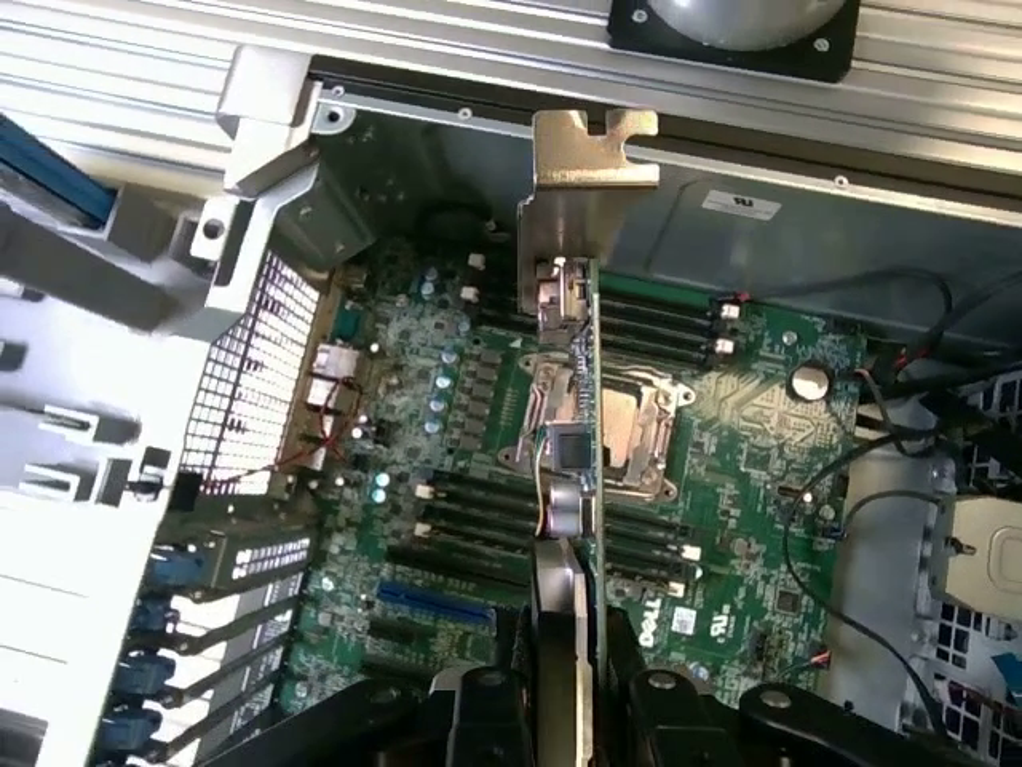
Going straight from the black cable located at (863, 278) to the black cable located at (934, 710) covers 23 cm.
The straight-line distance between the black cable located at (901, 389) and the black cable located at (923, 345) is 6 cm.
